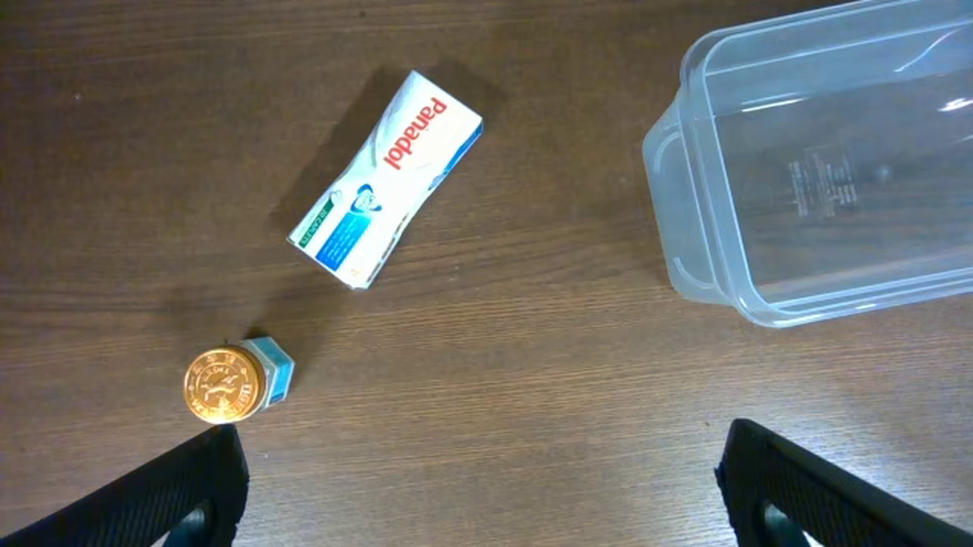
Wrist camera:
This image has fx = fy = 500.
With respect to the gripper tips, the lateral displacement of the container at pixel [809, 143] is 20.6 cm to the right.
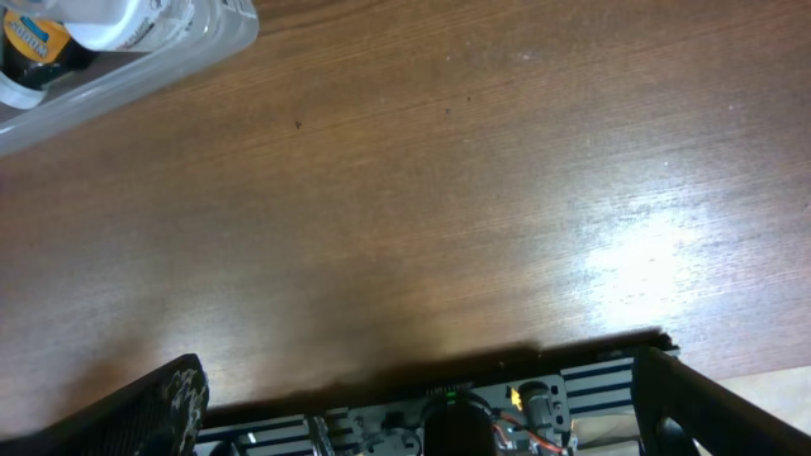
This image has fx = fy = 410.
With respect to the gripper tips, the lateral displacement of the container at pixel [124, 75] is 21.4 cm to the left.
